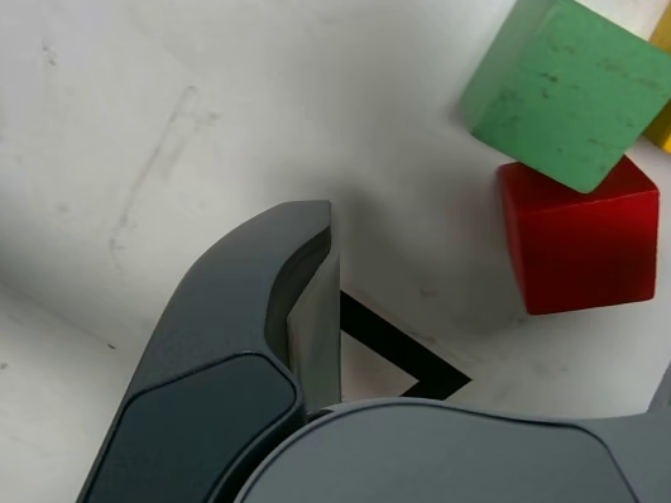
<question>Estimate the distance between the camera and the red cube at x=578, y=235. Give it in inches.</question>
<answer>5.9 in.</answer>
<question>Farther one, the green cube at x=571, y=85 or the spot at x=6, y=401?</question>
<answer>The spot at x=6, y=401.</answer>
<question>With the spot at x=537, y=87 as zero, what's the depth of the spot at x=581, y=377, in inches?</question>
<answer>3.9 in.</answer>
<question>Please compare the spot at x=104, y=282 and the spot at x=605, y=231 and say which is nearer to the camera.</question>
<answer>The spot at x=605, y=231.</answer>
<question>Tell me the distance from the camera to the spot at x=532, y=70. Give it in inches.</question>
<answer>5.1 in.</answer>
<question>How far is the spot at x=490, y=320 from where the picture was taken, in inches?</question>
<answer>8.6 in.</answer>
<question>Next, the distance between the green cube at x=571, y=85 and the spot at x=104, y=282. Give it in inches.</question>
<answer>8.3 in.</answer>
